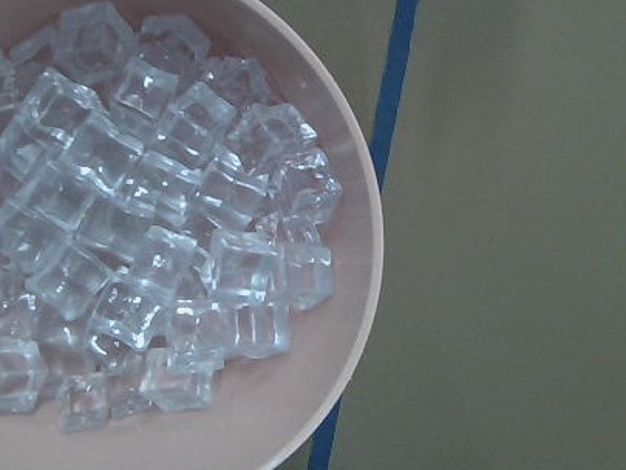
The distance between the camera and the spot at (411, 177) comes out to 33.5 centimeters.
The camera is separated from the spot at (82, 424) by 29.6 centimeters.
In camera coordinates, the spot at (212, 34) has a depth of 27.3 centimeters.
